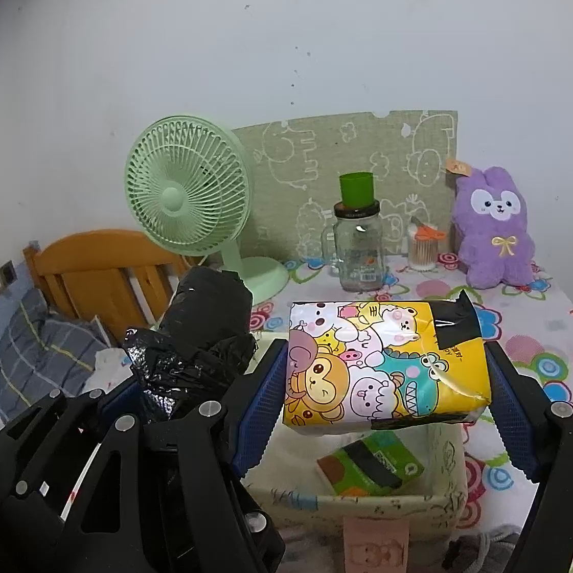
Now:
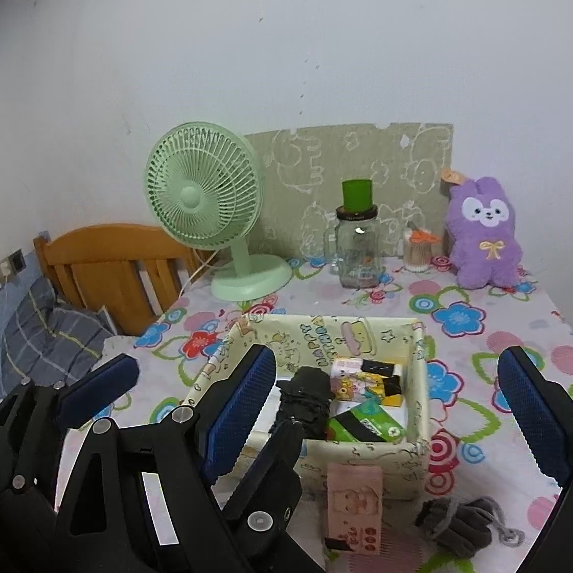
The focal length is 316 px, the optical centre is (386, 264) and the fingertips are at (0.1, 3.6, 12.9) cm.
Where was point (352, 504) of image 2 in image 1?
[374, 557]
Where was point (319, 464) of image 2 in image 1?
[333, 517]
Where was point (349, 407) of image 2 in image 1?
[361, 436]
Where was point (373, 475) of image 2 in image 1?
[399, 528]
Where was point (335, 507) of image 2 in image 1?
[353, 559]
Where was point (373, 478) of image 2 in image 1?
[398, 531]
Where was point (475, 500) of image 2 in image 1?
[507, 534]
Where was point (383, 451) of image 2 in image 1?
[411, 508]
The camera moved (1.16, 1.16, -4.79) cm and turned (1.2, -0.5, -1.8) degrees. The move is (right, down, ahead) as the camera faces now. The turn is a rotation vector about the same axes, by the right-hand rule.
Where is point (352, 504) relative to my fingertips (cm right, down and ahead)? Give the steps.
Match in image 1: (374, 557)
Lens distortion: too large to triangulate
Estimated depth ≈ 17.8 cm
Right of the camera ≈ -2.4 cm
Down from the camera ≈ 17.3 cm
Offset = (right, down, depth) - fingertips = (-2.4, 17.3, 17.8) - (0.1, 3.6, 12.9) = (-2.5, 13.7, 4.9) cm
Between the fingers? no
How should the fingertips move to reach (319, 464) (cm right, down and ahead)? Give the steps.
Match in image 1: (333, 517)
Lens distortion: too large to triangulate
Estimated depth ≈ 19.2 cm
Right of the camera ≈ -4.8 cm
Down from the camera ≈ 14.6 cm
Offset = (right, down, depth) - fingertips = (-4.8, 14.6, 19.2) - (0.1, 3.6, 12.9) = (-4.9, 11.0, 6.3) cm
Between the fingers? no
